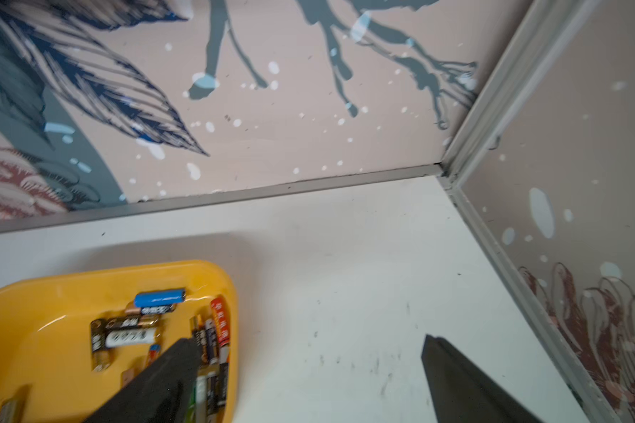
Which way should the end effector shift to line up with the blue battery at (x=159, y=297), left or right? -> left
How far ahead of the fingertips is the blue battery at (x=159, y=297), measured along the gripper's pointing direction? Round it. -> 0.15 meters
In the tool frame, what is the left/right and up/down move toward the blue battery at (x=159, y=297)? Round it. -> left by 0.17 meters and down by 0.12 meters
